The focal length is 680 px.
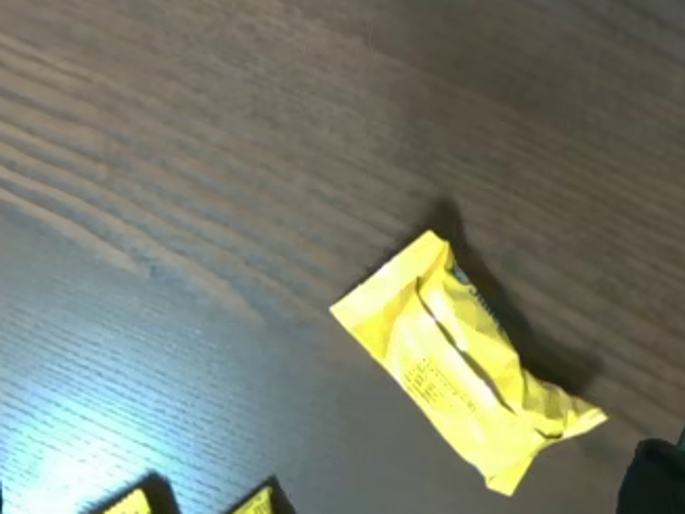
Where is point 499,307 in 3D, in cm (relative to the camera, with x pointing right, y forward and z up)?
(7.4, 32.8, -2.3)

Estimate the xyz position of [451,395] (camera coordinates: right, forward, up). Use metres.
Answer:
(0.046, 0.294, -0.058)

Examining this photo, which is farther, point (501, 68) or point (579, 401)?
point (501, 68)

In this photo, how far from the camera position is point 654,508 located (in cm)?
9.0

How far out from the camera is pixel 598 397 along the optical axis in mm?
331

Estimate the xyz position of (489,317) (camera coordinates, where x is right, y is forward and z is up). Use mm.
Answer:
(62, 295, -26)

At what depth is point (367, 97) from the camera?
32.3 centimetres

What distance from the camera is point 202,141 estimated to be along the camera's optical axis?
317mm

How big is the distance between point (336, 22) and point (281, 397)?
180mm

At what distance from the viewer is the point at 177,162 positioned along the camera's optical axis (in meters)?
0.317

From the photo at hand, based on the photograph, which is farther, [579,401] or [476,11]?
[476,11]

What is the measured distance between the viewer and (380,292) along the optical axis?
1.000ft

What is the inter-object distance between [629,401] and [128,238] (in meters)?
0.249

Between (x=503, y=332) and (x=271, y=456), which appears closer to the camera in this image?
(x=503, y=332)

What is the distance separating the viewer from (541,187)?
1.079 feet

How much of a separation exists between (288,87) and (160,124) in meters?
0.063

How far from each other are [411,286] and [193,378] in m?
0.111

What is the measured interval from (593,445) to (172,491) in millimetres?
199

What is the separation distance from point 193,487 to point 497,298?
0.168 meters

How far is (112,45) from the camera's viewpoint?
1.031ft

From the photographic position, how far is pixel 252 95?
319mm
